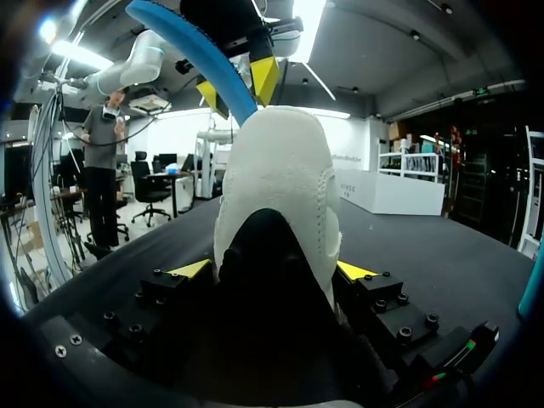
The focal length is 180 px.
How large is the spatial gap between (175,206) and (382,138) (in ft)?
17.307

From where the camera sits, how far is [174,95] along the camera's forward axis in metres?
4.248

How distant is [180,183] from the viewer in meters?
2.366

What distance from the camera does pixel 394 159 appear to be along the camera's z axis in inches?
151.65

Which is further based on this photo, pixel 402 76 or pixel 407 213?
pixel 402 76

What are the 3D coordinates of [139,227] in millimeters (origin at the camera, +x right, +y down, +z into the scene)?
(-1968, 393, 2101)

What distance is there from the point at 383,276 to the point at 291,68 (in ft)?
15.294

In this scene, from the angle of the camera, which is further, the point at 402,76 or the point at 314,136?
the point at 402,76

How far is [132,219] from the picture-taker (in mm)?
2202

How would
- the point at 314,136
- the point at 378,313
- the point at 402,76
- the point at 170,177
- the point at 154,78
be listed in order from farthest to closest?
the point at 402,76 → the point at 170,177 → the point at 154,78 → the point at 314,136 → the point at 378,313

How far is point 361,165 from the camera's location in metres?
4.324

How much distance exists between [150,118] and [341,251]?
6.409 meters

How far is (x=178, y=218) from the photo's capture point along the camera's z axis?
0.951ft

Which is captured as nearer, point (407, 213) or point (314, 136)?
point (314, 136)

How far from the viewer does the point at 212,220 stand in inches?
11.42

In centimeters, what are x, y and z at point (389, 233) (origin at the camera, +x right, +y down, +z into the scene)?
(19.8, 5.6, 25.7)

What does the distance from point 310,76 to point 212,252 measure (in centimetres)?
487.4

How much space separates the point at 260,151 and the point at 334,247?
61mm

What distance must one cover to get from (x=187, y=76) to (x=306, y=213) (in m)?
5.341

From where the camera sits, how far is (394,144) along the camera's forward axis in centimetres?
374.2

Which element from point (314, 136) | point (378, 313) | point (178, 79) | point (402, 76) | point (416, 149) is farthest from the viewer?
point (178, 79)

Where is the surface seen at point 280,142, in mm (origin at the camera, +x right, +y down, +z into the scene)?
(3, -28, 82)

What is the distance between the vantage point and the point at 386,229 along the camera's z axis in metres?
0.275
